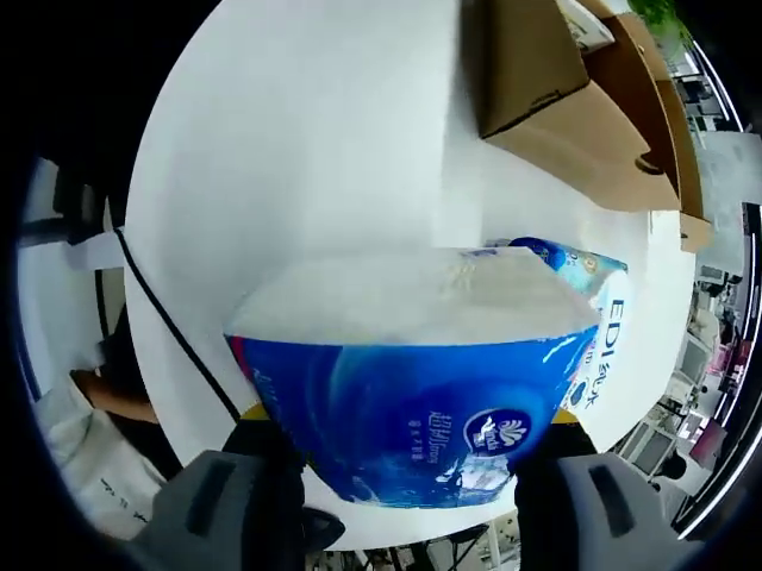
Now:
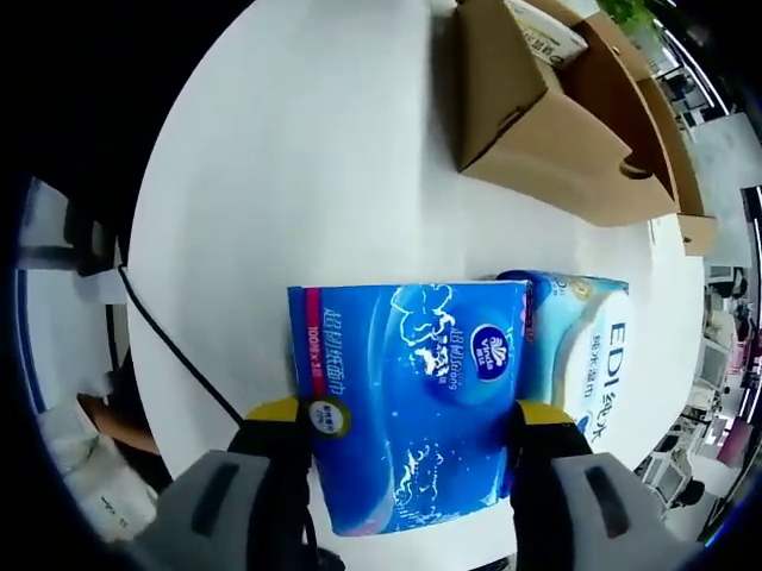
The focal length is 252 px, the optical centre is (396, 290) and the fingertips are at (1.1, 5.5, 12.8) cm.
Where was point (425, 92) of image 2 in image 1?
[454, 54]
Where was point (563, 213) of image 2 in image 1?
[573, 191]
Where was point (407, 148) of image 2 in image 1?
[434, 104]
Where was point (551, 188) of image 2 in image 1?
[568, 168]
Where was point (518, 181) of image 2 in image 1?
[537, 156]
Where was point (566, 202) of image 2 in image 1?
[578, 182]
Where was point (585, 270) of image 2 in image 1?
[589, 247]
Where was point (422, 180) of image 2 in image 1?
[446, 138]
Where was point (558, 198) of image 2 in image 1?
[572, 177]
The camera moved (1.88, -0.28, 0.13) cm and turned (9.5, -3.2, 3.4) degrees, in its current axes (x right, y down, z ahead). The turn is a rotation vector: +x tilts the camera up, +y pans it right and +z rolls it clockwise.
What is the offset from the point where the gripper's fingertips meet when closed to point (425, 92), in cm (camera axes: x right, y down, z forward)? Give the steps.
Same point in image 1: (454, 54)
Lens distortion: too large to triangulate
Depth ≈ 14.7 cm
Right of the camera ≈ 2.2 cm
Down from the camera ≈ -15.2 cm
Offset = (right, down, depth) − fingertips = (2.2, -15.2, 14.7) − (1.1, 5.5, 12.8) = (1.1, -20.7, 1.9) cm
If I closed now, would that point be between the fingertips? no
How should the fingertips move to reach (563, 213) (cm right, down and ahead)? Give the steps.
Same point in image 1: (573, 191)
Lens distortion: too large to triangulate
Depth ≈ 16.8 cm
Right of the camera ≈ 13.9 cm
Down from the camera ≈ -6.4 cm
Offset = (right, down, depth) − fingertips = (13.9, -6.4, 16.8) − (1.1, 5.5, 12.8) = (12.8, -11.9, 4.0) cm
If I closed now, would that point be between the fingertips? no
